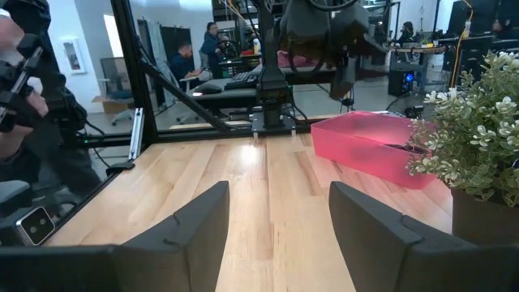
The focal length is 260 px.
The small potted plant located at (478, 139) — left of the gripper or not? no
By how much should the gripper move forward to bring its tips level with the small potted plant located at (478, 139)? 12.4 centimeters along the approach axis.
